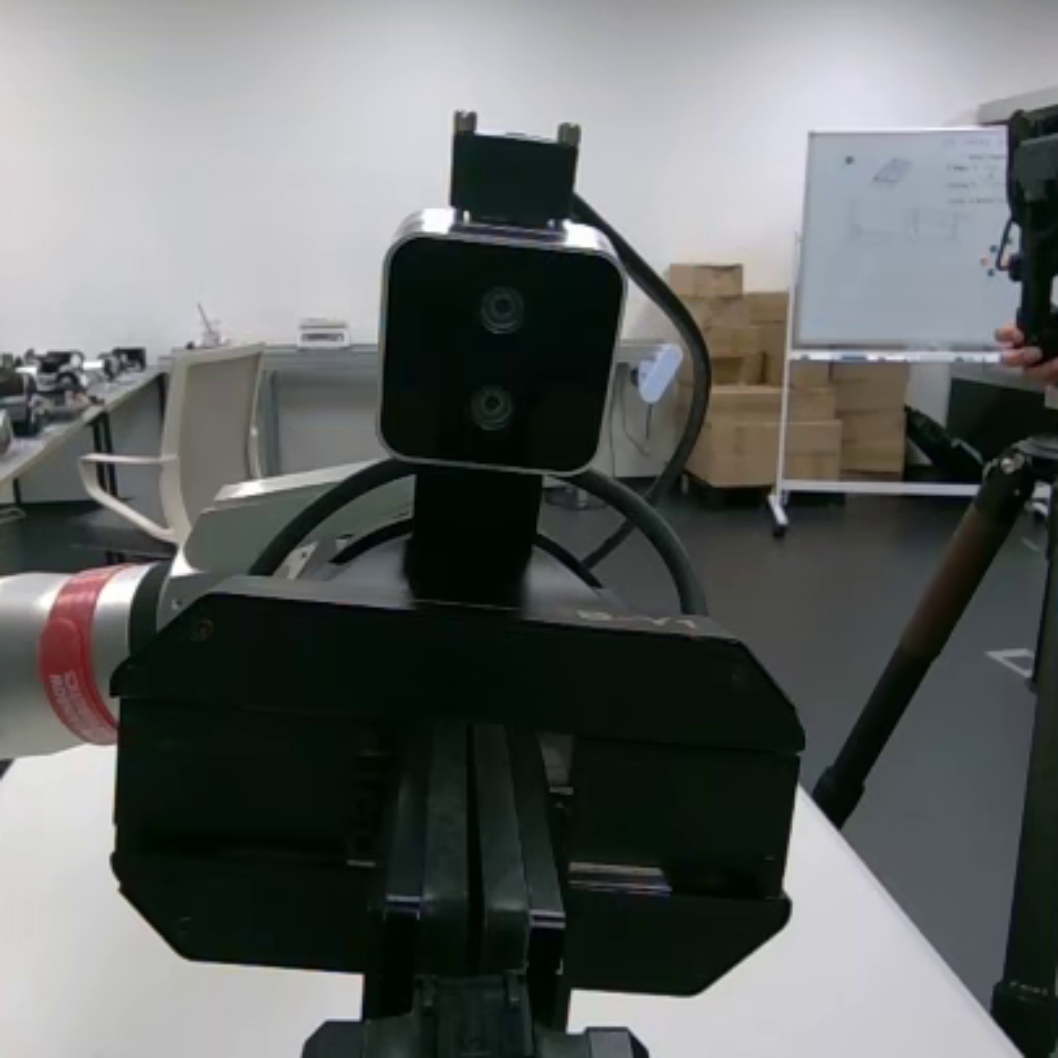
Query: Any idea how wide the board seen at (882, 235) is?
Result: 0.82 m
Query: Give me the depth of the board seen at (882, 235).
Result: 4.31 m
